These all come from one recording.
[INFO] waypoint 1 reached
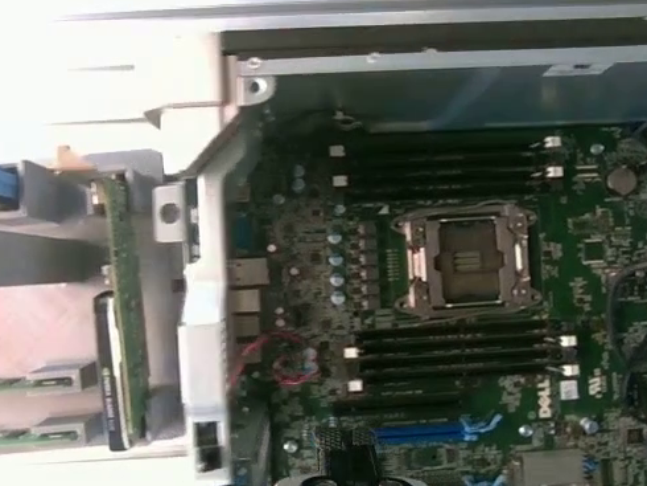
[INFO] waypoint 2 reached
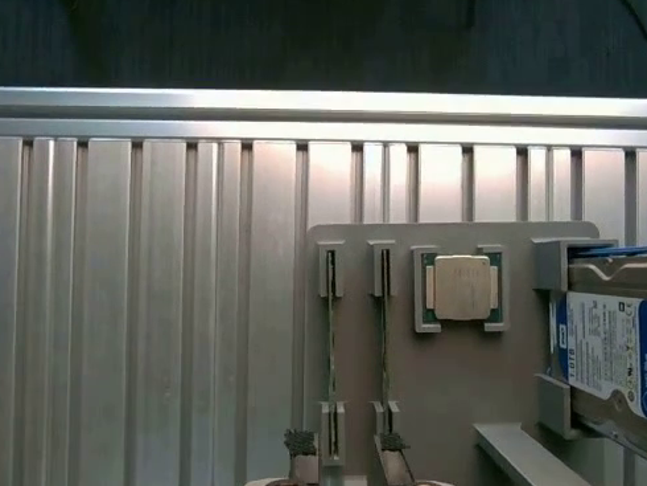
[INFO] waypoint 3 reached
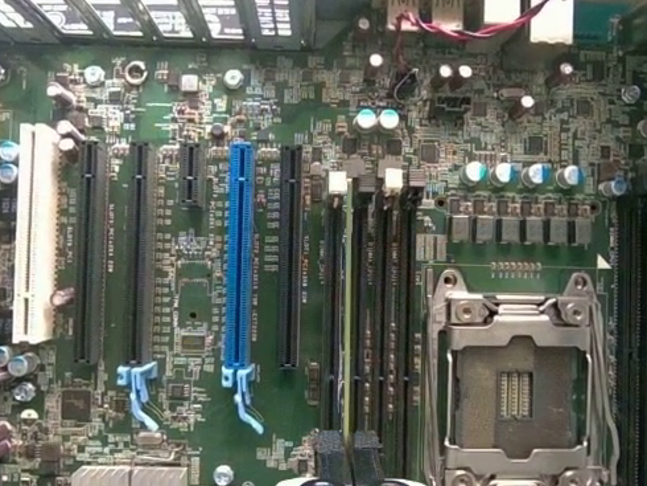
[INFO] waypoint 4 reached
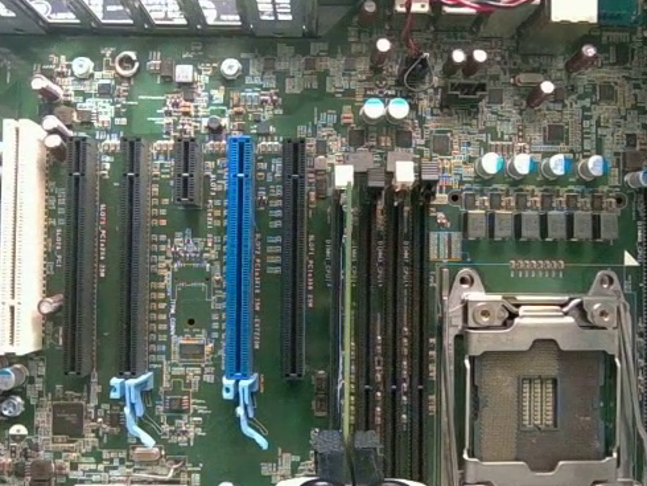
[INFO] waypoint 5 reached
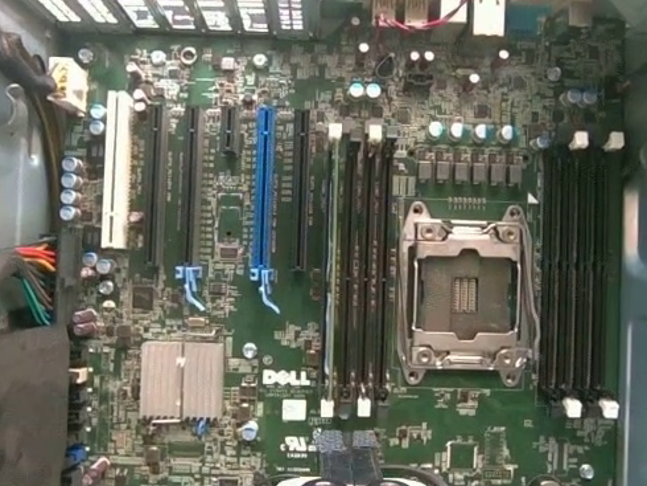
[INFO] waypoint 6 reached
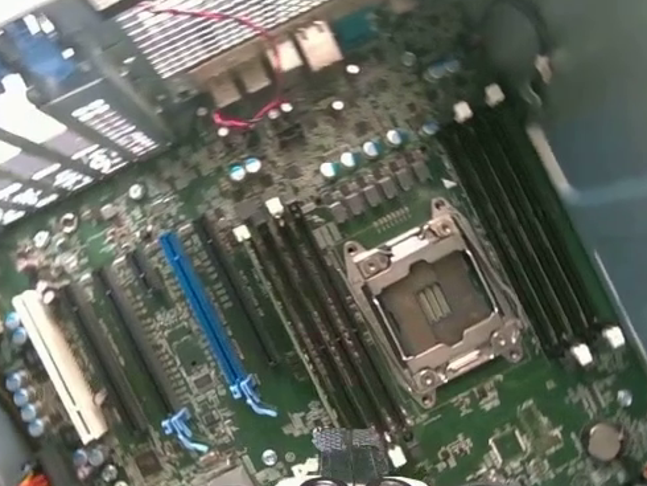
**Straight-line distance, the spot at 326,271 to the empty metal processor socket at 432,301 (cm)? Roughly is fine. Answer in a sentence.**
The Euclidean distance from the spot at 326,271 to the empty metal processor socket at 432,301 measures 6 centimetres.

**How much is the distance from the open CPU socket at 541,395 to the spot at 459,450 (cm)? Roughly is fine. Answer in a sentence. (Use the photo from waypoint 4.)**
Measured in 3D, the distance from the open CPU socket at 541,395 to the spot at 459,450 is 4 centimetres.

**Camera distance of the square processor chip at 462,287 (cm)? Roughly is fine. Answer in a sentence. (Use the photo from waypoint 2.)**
The depth of the square processor chip at 462,287 is 35 centimetres.

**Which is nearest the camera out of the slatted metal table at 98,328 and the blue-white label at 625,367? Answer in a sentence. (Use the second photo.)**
Comparing the slatted metal table at 98,328 and the blue-white label at 625,367, the smaller distance from the camera belongs to the blue-white label.

